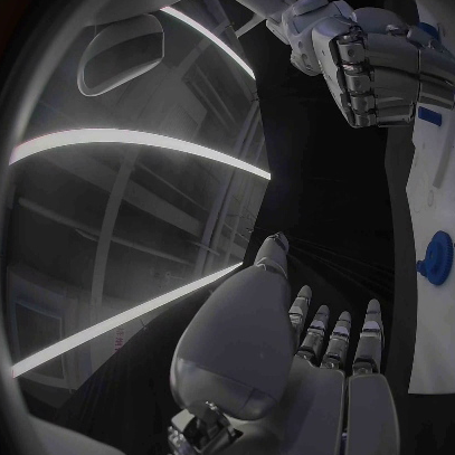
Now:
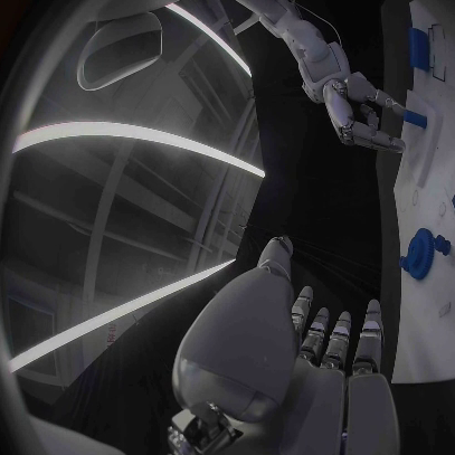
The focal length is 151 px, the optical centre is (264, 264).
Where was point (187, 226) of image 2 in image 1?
[194, 230]
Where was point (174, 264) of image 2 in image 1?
[182, 268]
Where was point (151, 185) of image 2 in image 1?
[157, 190]
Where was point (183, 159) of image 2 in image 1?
[189, 163]
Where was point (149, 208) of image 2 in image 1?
[155, 213]
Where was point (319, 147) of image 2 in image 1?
[325, 146]
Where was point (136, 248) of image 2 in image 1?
[144, 253]
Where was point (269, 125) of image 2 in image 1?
[275, 127]
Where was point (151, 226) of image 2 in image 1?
[158, 231]
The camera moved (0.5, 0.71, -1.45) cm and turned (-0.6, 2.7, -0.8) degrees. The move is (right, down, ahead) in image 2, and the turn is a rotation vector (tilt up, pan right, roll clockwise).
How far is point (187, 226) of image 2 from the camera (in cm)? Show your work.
In image 1: (194, 230)
Lens distortion: too large to triangulate
Depth by eye: about 204.6 cm
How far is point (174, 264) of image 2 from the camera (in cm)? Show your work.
In image 1: (182, 268)
Lens distortion: too large to triangulate
Depth by eye: about 206.9 cm
